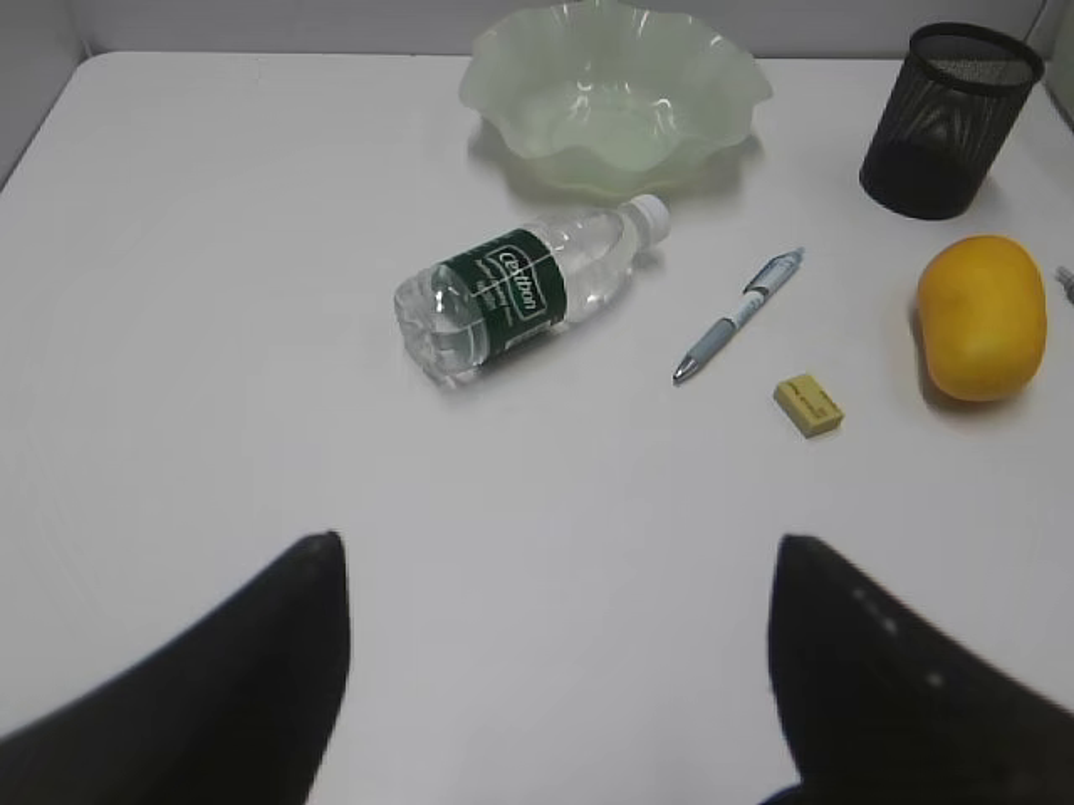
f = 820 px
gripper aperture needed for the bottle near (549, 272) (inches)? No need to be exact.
2 inches
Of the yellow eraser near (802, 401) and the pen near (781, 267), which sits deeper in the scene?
the pen
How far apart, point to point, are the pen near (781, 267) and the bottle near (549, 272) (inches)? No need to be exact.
6 inches
